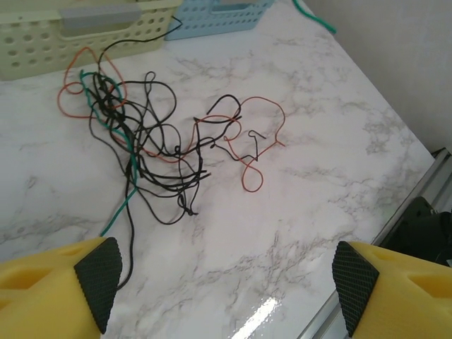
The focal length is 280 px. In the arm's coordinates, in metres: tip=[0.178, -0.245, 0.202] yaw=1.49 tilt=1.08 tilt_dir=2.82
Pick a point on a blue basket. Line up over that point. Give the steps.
Blue basket: at (203, 17)
Spot straight below the gripper: (141, 295)
Gap right in the picture: about 0.019 m
Gap up in the picture: about 0.361 m
Picture right, in the arm's axes = (cos(yaw), sin(yaw)) = (cos(1.49), sin(1.49)) = (0.081, 0.997)
Picture up, in the arm's axes = (-sin(yaw), cos(yaw)) = (-0.997, 0.081)
Move = gap right * picture right + gap up * picture up = 0.019 * (0.081, 0.997) + 0.361 * (-0.997, 0.081) = (-0.358, 0.048) m
Target = tip + move = (0.178, -0.245) + (-0.358, 0.048) = (-0.180, -0.197) m
Distance to move = sqrt((-0.358)^2 + 0.048^2) = 0.361 m
Lined up to begin with (within 0.02 m)? 0.361 >= 0.02, so no
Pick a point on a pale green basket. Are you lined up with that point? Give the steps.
Pale green basket: at (41, 38)
Spot straight below the gripper: (141, 295)
Gap right in the picture: about -0.136 m
Gap up in the picture: about 0.208 m
Picture right, in the arm's axes = (cos(yaw), sin(yaw)) = (cos(1.49), sin(1.49)) = (0.081, 0.997)
Picture up, in the arm's axes = (-sin(yaw), cos(yaw)) = (-0.997, 0.081)
Move = gap right * picture right + gap up * picture up = -0.136 * (0.081, 0.997) + 0.208 * (-0.997, 0.081) = (-0.218, -0.119) m
Target = tip + move = (0.178, -0.245) + (-0.218, -0.119) = (-0.040, -0.364) m
Distance to move = sqrt((-0.218)^2 + (-0.119)^2) = 0.248 m
Lined up (within 0.02 m)? 0.248 >= 0.02, so no
